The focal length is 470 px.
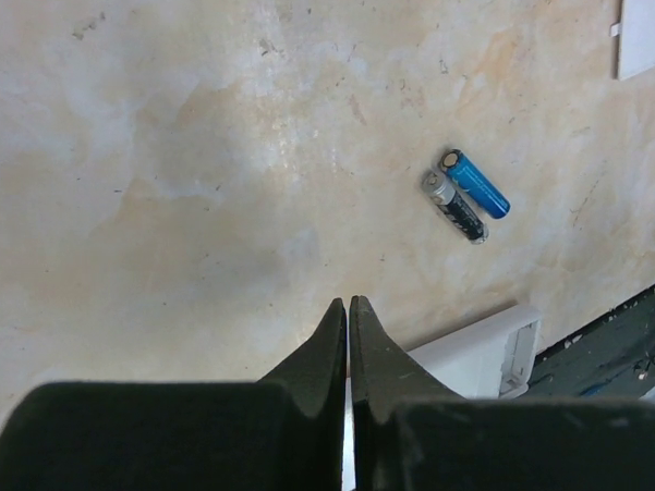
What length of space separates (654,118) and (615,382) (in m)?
0.205

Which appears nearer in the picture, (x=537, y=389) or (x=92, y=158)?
(x=92, y=158)

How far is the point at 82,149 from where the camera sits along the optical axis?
0.124m

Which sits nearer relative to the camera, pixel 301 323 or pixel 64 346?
pixel 64 346

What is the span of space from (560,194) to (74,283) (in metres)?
0.217

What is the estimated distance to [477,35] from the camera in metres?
0.172

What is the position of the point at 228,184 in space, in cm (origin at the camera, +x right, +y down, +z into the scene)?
(-3.0, -1.9, 14.6)

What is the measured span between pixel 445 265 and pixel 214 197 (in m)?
0.111

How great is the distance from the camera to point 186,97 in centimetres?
13.1

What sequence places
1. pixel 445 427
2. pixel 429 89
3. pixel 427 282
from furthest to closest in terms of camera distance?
pixel 427 282, pixel 429 89, pixel 445 427

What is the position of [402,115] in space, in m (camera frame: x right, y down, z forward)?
(0.027, -0.047, 0.168)

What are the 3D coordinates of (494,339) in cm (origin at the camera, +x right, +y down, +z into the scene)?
(8.0, 4.5, 22.3)

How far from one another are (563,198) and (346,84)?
146 millimetres

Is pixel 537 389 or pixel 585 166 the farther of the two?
pixel 537 389

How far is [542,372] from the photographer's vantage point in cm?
29.2

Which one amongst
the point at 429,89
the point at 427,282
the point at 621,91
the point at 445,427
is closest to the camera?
the point at 445,427

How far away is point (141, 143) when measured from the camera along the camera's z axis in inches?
5.11

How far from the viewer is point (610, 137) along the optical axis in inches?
9.34

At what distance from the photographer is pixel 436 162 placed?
185 millimetres

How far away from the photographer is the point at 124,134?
12.7cm

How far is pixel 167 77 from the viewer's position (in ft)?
0.416

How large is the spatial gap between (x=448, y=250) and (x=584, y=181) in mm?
95

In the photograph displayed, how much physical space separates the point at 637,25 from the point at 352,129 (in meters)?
0.155
